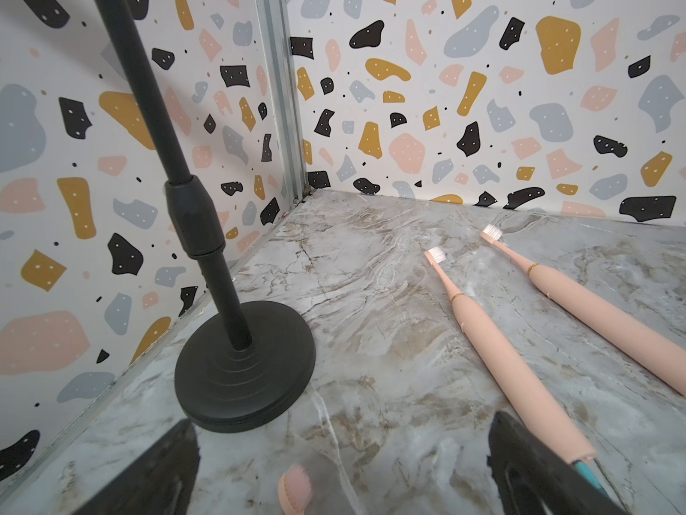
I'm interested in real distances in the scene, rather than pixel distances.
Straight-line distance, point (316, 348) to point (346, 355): 2.8 cm.
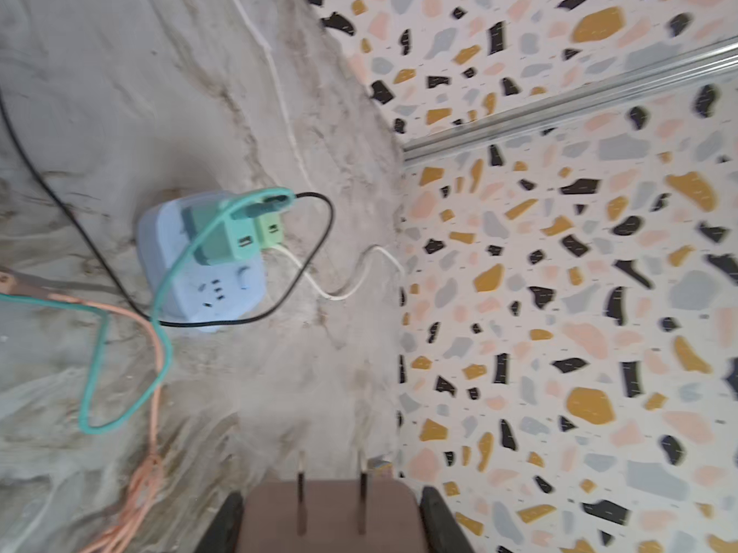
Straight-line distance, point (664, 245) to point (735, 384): 20.8 cm.
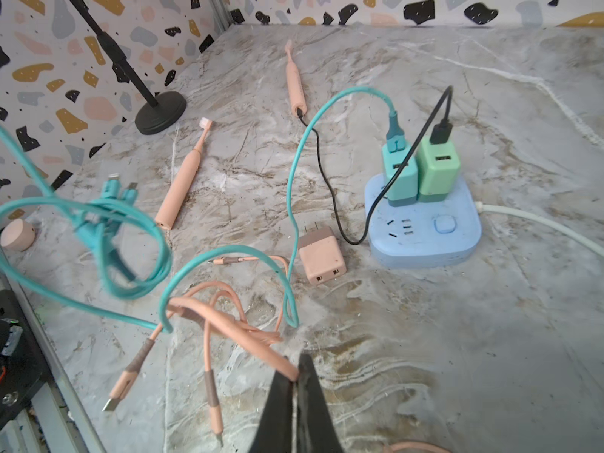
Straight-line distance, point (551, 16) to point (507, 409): 52.0 cm.
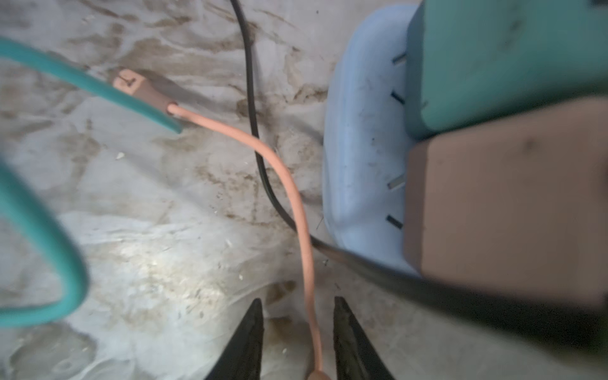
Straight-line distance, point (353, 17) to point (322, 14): 1.6 cm.
